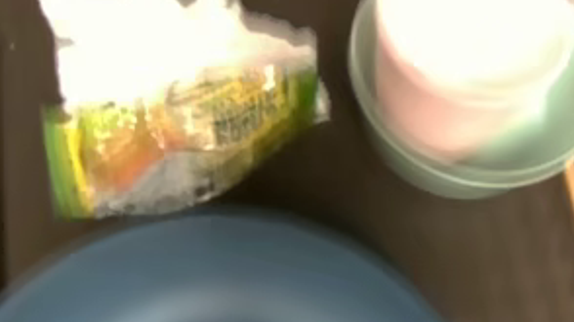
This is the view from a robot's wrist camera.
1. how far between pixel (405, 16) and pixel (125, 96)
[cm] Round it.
13 centimetres
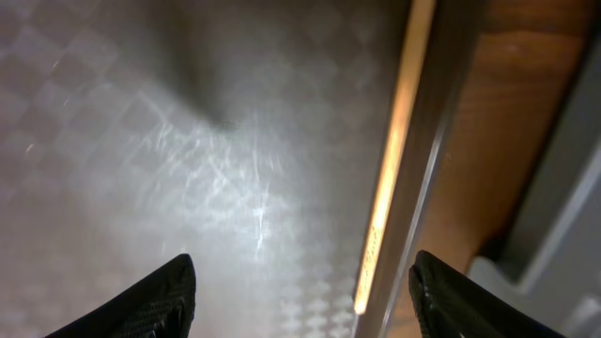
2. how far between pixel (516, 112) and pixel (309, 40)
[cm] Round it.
11 centimetres
